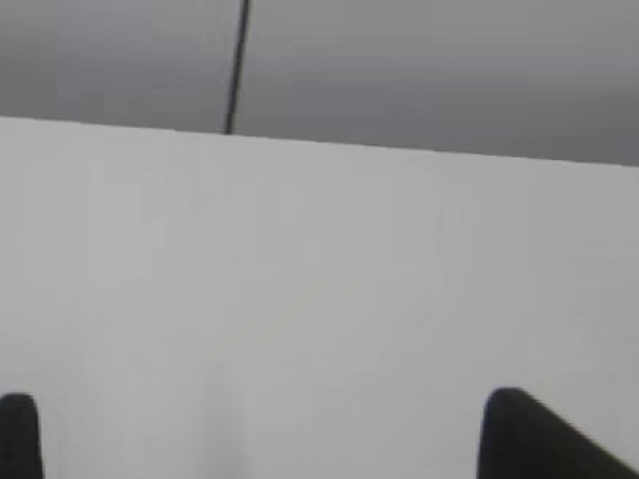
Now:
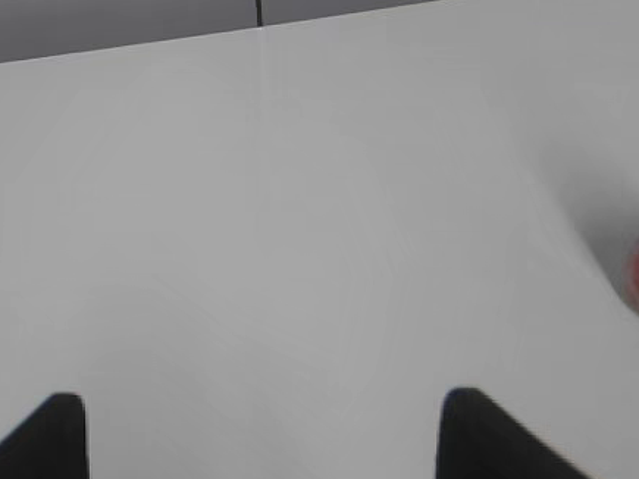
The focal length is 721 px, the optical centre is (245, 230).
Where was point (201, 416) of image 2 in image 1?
out of view
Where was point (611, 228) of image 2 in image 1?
out of view
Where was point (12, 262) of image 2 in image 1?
out of view
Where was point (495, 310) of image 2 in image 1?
out of view
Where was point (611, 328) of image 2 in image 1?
out of view
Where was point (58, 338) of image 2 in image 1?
out of view
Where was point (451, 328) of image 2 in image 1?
out of view
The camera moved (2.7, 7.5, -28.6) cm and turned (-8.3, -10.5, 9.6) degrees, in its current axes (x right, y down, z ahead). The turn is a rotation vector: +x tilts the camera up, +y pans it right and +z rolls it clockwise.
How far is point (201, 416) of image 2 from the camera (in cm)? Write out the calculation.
In image 1: out of view, so can't triangulate
Estimated depth ≈ 42.6 cm
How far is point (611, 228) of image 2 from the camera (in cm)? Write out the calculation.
In image 1: out of view, so can't triangulate
Estimated depth ≈ 51.0 cm
